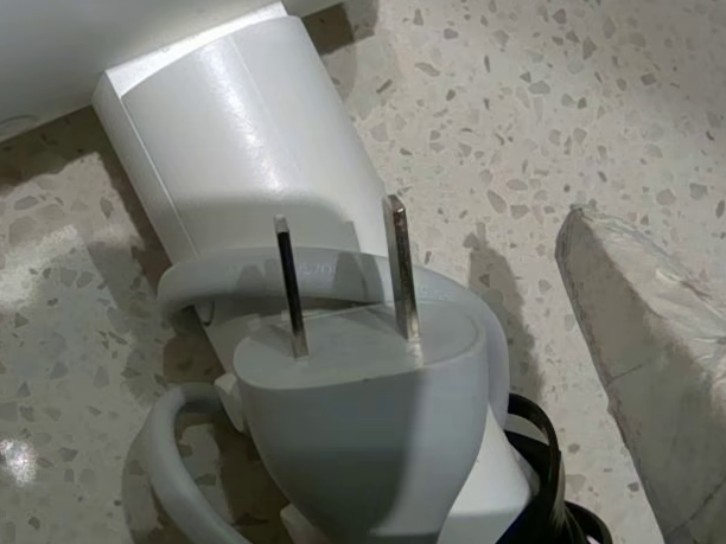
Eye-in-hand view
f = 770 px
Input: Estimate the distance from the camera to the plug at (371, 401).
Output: Depth: 3.9 inches.
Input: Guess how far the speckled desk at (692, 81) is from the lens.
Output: Approximately 8.2 inches.
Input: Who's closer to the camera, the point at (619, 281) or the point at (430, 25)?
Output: Looks like the point at (619, 281).
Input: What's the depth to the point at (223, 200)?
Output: 4.4 inches, roughly.
